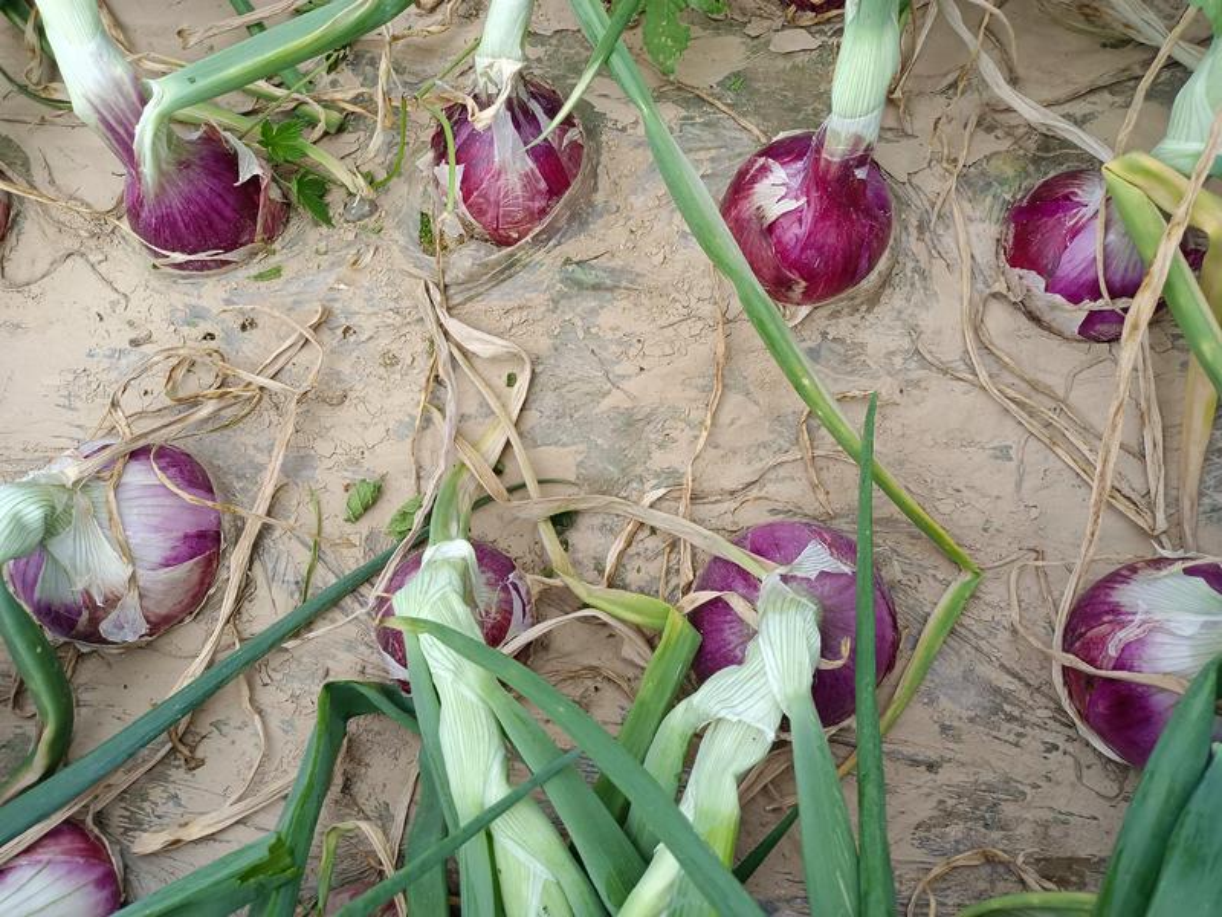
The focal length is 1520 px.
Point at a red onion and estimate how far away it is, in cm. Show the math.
Position in the image: (817, 587)
Opposite edges: (701, 572), (895, 648)
Size in the image = sqrt((895 - 701)^2 + (648 - 572)^2) = 208 px
Real size: about 8.0 cm
Distance = focal length * real size / size in the image = 1520 * 8.0 / 208 = 58.5 cm
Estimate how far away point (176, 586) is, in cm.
62.4
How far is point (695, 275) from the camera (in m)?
0.64
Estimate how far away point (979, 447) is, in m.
0.62
